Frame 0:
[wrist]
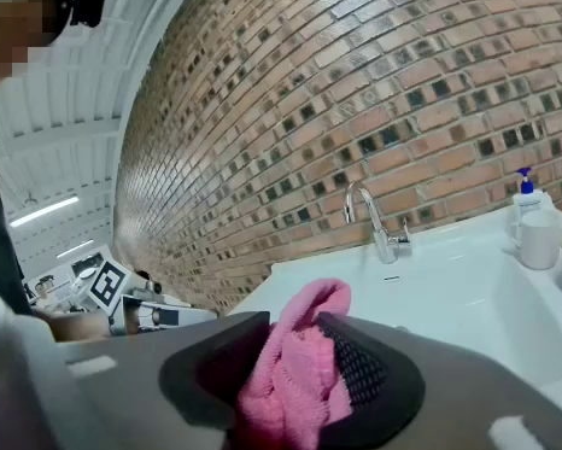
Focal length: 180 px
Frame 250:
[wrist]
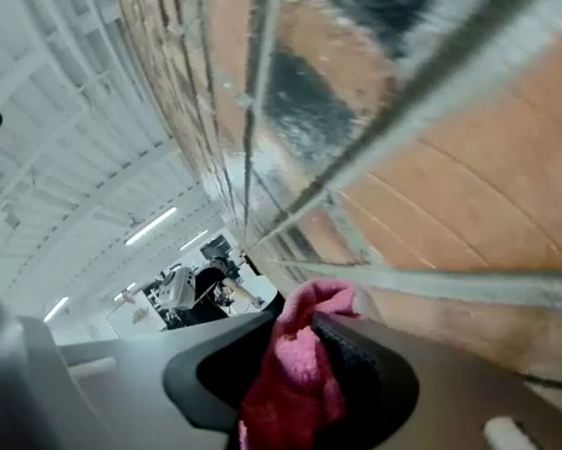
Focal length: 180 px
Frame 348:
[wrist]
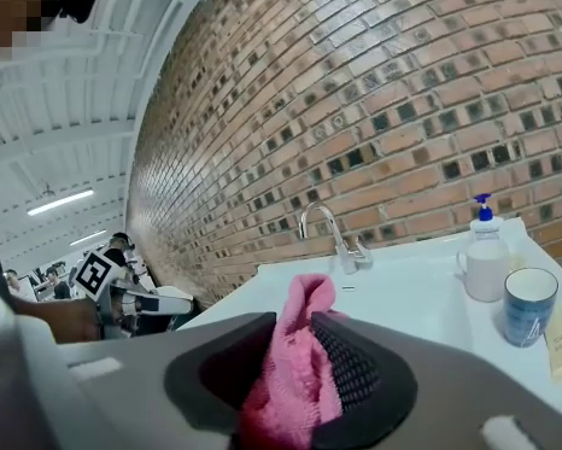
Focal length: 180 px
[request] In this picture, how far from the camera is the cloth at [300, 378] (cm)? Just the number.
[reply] 8.2
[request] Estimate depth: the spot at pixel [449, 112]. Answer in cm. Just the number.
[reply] 29.8
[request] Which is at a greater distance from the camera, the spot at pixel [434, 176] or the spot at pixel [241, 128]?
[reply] spot at pixel [241, 128]
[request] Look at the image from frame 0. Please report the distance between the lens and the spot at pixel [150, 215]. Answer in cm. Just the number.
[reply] 157.1
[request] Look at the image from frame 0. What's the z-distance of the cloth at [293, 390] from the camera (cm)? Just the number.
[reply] 7.8
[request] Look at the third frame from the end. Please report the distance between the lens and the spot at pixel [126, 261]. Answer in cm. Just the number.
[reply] 335.5
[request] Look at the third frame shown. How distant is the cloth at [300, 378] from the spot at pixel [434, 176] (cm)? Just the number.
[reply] 52.9
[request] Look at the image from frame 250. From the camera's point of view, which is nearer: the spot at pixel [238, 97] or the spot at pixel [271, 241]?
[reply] spot at pixel [238, 97]
